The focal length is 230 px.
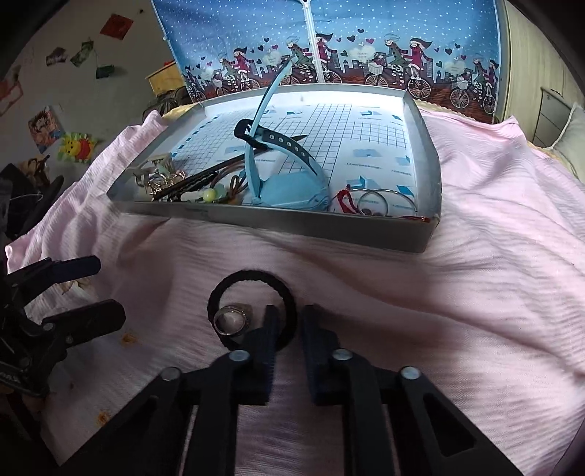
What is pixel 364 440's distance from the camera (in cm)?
3.9

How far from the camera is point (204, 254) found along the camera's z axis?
0.157m

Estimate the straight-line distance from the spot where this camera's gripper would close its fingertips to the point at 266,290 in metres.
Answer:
0.021

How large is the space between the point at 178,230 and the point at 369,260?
0.155m

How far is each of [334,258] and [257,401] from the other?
0.091 m

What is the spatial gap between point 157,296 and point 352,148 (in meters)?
0.214

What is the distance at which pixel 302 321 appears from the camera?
105 millimetres

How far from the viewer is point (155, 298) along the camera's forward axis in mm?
141

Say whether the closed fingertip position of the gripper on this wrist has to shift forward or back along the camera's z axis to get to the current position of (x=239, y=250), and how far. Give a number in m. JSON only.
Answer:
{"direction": "forward", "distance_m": 0.022}

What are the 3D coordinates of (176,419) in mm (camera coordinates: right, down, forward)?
(-34, 49, 48)

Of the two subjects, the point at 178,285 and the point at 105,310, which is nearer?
the point at 105,310

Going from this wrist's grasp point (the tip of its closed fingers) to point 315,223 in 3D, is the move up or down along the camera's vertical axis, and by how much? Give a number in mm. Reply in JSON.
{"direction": "up", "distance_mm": 55}

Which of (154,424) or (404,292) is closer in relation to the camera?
(154,424)

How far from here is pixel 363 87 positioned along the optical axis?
23.3 centimetres

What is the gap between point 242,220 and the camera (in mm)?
155

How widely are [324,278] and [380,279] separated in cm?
3.2

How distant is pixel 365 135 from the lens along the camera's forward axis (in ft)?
0.677

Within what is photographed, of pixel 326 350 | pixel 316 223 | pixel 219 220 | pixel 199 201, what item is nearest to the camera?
pixel 326 350

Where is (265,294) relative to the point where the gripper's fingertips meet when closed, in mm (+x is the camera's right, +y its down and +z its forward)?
(-15, -14, 0)

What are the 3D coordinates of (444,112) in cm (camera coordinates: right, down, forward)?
(22.2, -20.4, 21.5)

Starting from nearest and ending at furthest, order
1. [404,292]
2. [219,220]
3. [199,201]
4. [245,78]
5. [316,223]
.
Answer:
[404,292] < [316,223] < [219,220] < [199,201] < [245,78]

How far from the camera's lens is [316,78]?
0.699m

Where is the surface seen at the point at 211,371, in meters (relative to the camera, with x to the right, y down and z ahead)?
(-0.027, 0.040, 0.067)

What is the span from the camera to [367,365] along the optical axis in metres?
0.068

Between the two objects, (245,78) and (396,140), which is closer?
(396,140)

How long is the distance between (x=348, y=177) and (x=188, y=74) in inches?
48.90

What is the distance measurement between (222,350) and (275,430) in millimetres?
55
